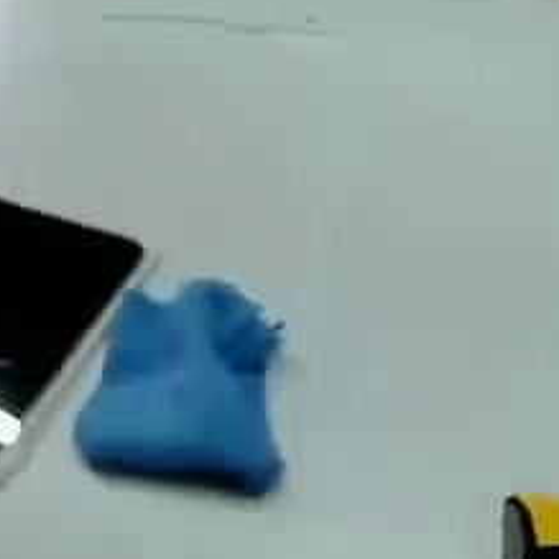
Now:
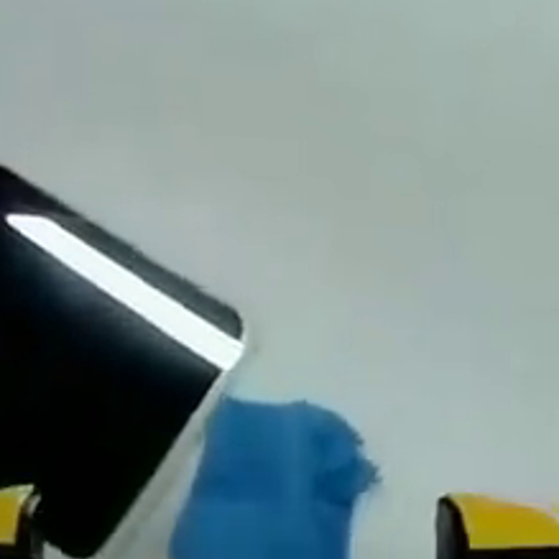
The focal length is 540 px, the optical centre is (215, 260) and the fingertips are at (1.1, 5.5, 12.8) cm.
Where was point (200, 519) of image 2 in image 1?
[106, 400]
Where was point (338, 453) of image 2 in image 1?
[236, 314]
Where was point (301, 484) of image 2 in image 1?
[206, 350]
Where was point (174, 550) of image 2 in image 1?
[81, 433]
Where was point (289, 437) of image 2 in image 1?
[190, 305]
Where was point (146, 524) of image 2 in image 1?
[52, 421]
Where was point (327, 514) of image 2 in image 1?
[239, 382]
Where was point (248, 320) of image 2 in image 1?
[150, 247]
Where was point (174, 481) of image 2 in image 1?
[80, 378]
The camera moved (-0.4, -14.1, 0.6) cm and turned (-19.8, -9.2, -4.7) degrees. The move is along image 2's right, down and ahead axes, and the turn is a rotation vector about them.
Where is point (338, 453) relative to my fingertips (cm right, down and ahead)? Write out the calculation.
Same point in image 1: (236, 314)
Lens distortion: large, but it mostly cancels out here
Without the rotation = (236, 314) rotated by (19.8, 9.2, 4.7) degrees = (330, 129)
Shift in y = 129 - 453 = -324 px
Pixels from centre = 129 - 260 = -131 px
Depth = (focal length * move down - pixels from centre * move ahead) / shift = (540 * (-14.1) - (-131) * 0.6) / (-324) = (-7614 - (-78.6)) / (-324) = -7535.4 / (-324) = 23.3 cm
Right of the camera: about 5.6 cm
Down from the camera: about 8.8 cm
Offset = (right, down, depth) - fingertips = (5.6, 8.8, 23.3) - (1.1, 5.5, 12.8) = (4.5, 3.3, 10.5) cm
Would the fingertips close on that exact spot? no
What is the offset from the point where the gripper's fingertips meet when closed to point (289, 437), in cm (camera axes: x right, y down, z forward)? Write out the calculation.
Same point in image 1: (190, 305)
Lens distortion: small
Without the rotation = (190, 305) rotated by (19.8, 9.2, 4.7) degrees = (283, 116)
Shift in y = 116 - 437 = -321 px
Pixels from centre = 116 - 260 = -144 px
Depth = (focal length * move down - pixels from centre * move ahead) / shift = (540 * (-14.1) - (-144) * 0.6) / (-321) = (-7614 - (-86.4)) / (-321) = -7527.6 / (-321) = 23.5 cm
Right of the camera: about 3.4 cm
Down from the camera: about 8.1 cm
Offset = (right, down, depth) - fingertips = (3.4, 8.1, 23.5) - (1.1, 5.5, 12.8) = (2.3, 2.6, 10.7) cm
Would the fingertips close on that exact spot? no
